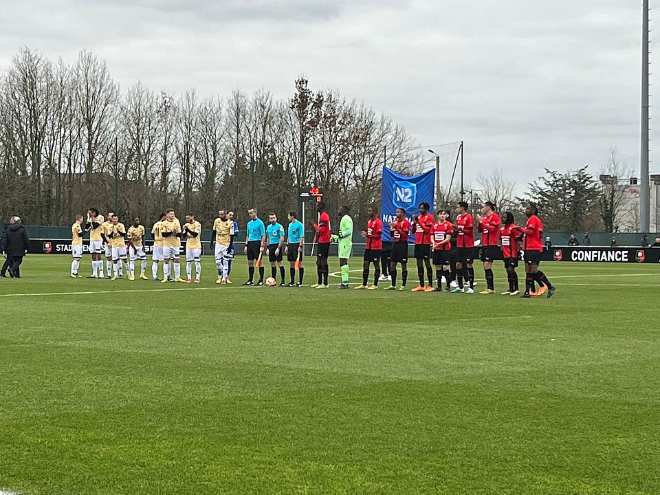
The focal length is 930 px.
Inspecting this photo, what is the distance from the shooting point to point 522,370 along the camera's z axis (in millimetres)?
9297

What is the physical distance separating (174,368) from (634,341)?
6.10m

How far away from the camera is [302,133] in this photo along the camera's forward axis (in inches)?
3034

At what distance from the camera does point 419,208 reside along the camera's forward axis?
27.1 m

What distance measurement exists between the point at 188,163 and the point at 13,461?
7317 centimetres

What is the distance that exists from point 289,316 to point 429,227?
28.2 feet

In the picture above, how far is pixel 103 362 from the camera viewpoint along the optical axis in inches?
382

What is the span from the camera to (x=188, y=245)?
27984 millimetres

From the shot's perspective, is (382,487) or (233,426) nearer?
(382,487)

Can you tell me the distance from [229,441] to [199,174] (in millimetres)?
72931

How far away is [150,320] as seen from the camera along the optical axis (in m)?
14.7

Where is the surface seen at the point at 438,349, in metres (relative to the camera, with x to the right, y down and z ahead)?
(1.29, 1.20, 10.97)

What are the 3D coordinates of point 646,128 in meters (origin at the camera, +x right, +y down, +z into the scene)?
(17.81, -6.71, 52.31)

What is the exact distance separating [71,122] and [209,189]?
1210 centimetres

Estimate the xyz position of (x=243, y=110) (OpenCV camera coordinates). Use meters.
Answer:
(-7.30, -11.61, 78.69)

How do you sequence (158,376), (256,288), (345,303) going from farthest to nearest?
(256,288)
(345,303)
(158,376)

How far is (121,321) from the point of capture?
14.4 m

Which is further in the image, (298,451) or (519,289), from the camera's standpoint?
(519,289)

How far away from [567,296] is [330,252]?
39.4m

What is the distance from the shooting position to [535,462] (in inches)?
221

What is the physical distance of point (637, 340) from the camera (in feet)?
39.7

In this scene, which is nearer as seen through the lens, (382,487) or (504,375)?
(382,487)

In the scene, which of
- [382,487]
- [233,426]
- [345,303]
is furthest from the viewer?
[345,303]
